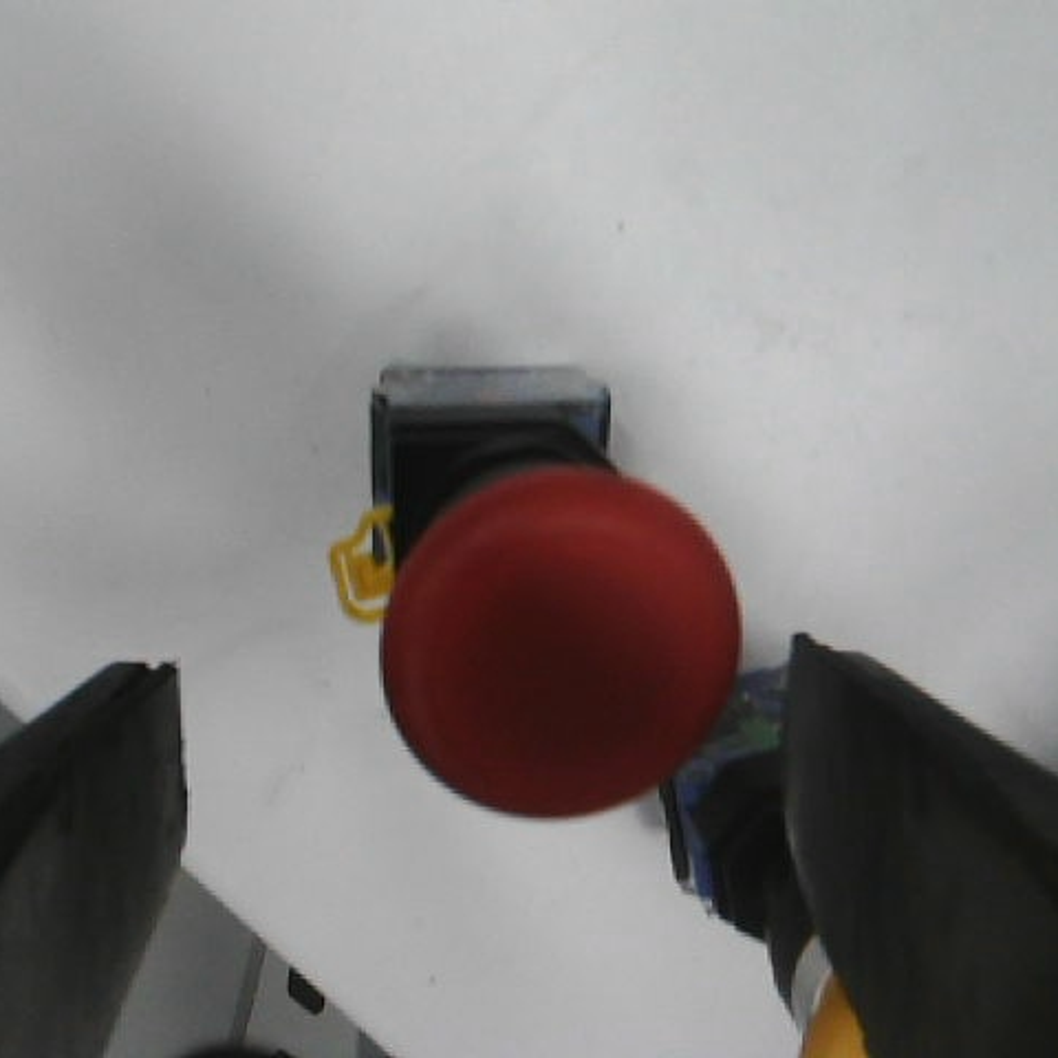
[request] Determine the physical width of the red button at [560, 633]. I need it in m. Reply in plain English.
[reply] Probably around 0.04 metres.
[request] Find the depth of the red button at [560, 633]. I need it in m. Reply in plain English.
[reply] That's 0.11 metres.
